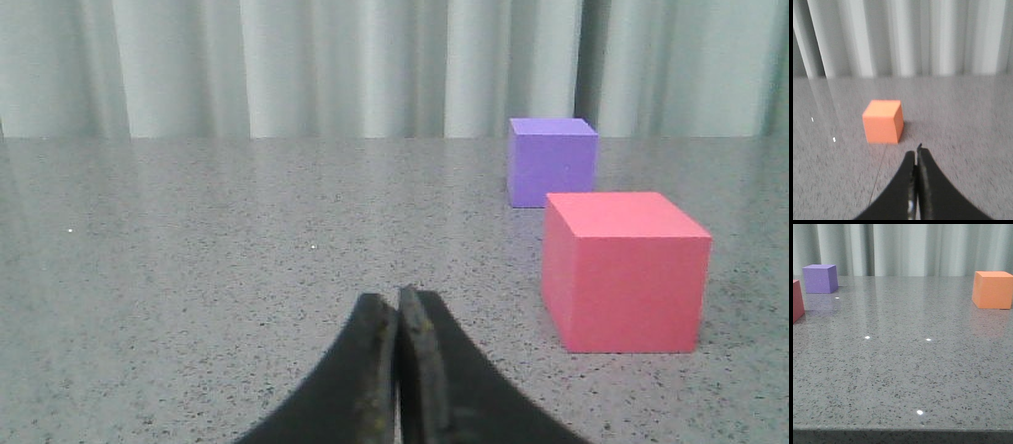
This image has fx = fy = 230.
Q: How far off is the orange cube at pixel (x=882, y=121) from whoever took this picture? Roughly is fine.
A: 41 centimeters.
Q: Which sits further from the lens, the point at (x=861, y=71) or the point at (x=857, y=142)?
A: The point at (x=861, y=71).
Q: Distance of the point at (x=951, y=201) from the lens? Roughly is fine.
A: 7 centimeters.
Q: How far away from the viewer does the point at (x=923, y=123) sit? Roughly is fine.
A: 48 centimeters.
